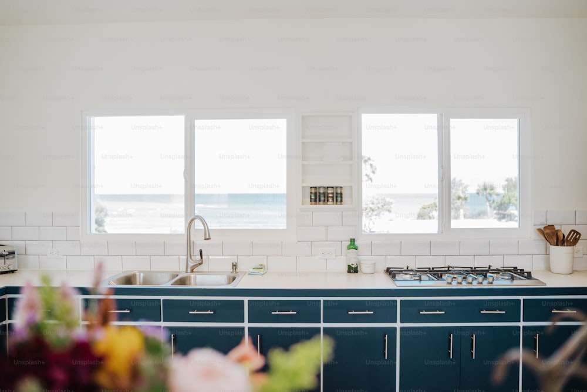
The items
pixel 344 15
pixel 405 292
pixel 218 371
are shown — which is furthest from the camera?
pixel 344 15

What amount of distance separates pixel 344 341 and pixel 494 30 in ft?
8.93

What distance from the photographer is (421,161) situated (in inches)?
119

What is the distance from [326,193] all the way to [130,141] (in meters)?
1.72

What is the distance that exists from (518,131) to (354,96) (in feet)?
4.61

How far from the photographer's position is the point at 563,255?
2.74 m

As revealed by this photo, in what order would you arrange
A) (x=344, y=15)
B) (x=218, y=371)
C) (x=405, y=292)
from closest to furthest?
(x=218, y=371) → (x=405, y=292) → (x=344, y=15)

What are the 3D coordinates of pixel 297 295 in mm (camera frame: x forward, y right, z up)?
(2377, 29, -652)

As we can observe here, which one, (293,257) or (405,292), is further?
(293,257)

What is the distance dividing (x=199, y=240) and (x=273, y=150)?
963 mm

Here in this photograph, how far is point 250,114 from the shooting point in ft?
9.81

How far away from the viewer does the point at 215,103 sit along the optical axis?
299 cm

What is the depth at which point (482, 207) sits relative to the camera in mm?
3020

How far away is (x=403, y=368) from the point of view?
2.36 metres

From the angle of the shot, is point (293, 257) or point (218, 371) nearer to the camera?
point (218, 371)

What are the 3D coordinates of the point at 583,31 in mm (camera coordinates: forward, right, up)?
(2955, 2372, 1343)

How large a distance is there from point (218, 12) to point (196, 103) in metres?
0.73

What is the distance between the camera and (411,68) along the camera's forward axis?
2.96m

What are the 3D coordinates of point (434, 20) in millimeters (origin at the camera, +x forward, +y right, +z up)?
(2963, 1152, 1433)

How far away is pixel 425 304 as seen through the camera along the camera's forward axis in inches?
93.5

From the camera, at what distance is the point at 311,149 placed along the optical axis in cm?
298

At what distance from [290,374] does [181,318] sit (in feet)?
6.79
